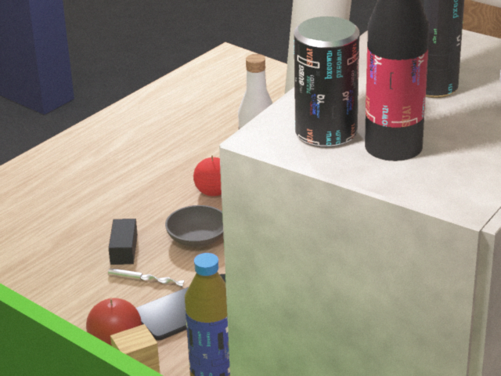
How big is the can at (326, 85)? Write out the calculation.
Physical size ≈ 13.3 cm
Edge pixels: (326, 16), (326, 146)
Size in pixels = 146 - 16 = 130 px
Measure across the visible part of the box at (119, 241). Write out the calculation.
Physical size ≈ 3.9 cm
Edge pixels: (109, 241), (136, 241)
Size in pixels = 136 - 109 = 27 px
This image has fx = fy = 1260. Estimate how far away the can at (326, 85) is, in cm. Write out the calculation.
Distance = focal length × physical size / size in pixels = 1260 × 13.3 / 130 = 128.9 cm
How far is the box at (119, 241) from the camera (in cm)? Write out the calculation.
Distance = focal length × physical size / size in pixels = 1260 × 3.9 / 27 = 182.0 cm
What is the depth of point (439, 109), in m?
1.37
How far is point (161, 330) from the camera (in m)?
1.73
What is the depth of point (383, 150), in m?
1.28
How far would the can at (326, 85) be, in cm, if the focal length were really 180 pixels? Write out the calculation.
Distance = focal length × physical size / size in pixels = 180 × 13.3 / 130 = 18.4 cm
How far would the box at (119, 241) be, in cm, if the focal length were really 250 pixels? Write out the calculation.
Distance = focal length × physical size / size in pixels = 250 × 3.9 / 27 = 36.1 cm
